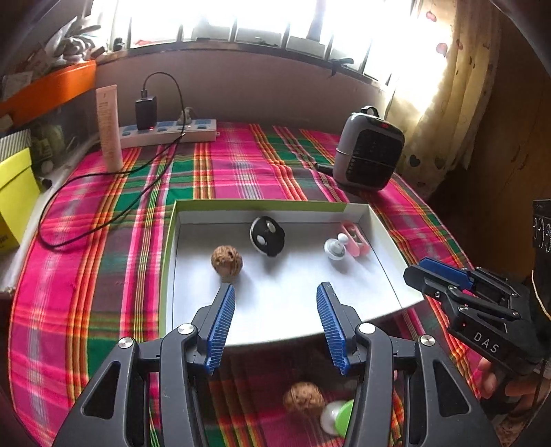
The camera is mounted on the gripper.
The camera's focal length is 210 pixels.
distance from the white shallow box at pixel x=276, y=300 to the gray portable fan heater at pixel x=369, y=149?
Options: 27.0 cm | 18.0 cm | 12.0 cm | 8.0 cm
27.0 cm
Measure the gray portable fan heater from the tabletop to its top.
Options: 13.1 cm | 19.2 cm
13.1 cm
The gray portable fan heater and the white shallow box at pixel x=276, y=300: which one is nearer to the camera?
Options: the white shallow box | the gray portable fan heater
the white shallow box
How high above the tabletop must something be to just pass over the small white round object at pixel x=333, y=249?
2.1 cm.
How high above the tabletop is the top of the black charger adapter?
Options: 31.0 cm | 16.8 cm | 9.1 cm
9.1 cm
